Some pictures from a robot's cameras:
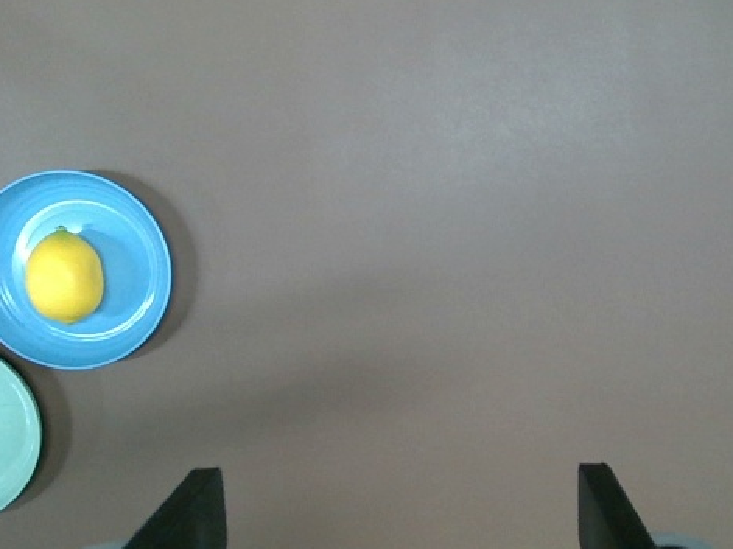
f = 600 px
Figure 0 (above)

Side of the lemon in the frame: left.
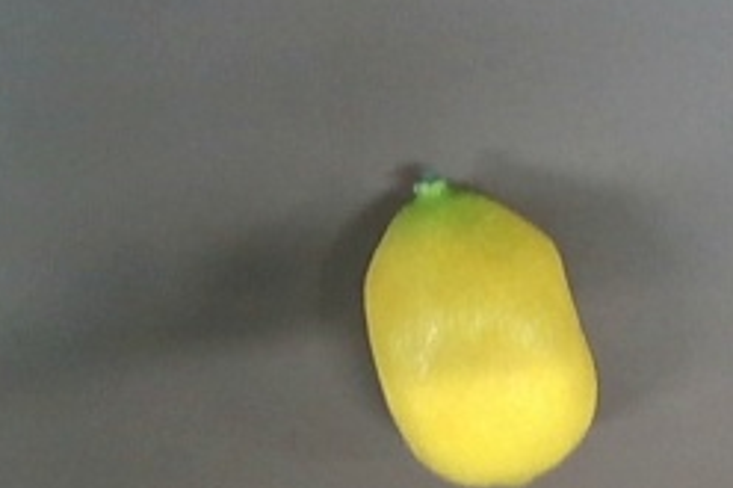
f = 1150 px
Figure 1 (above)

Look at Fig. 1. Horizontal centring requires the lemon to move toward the left.
